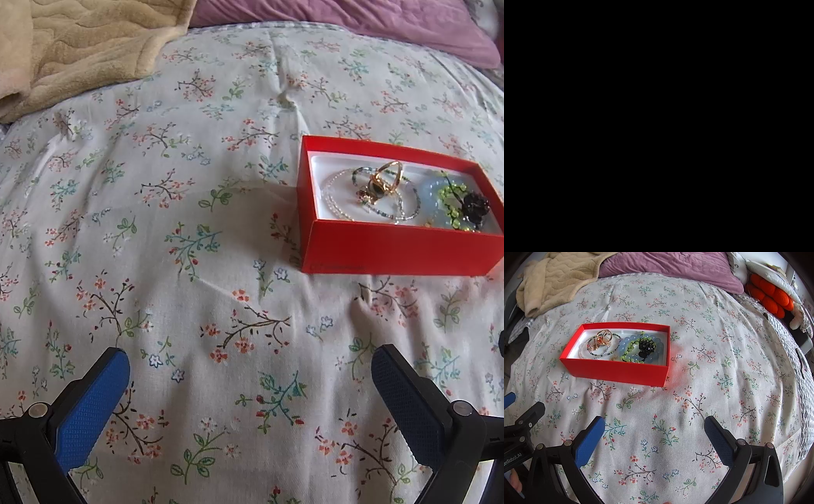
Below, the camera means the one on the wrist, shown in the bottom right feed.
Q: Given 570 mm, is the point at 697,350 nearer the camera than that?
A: yep
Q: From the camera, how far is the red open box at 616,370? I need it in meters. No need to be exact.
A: 0.16 m
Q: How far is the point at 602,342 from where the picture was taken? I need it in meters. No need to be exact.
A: 0.18 m
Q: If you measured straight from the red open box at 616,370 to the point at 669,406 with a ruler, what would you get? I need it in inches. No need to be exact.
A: 4 in
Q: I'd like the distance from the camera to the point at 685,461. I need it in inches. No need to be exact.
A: 6 in
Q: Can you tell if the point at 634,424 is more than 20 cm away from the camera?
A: nope
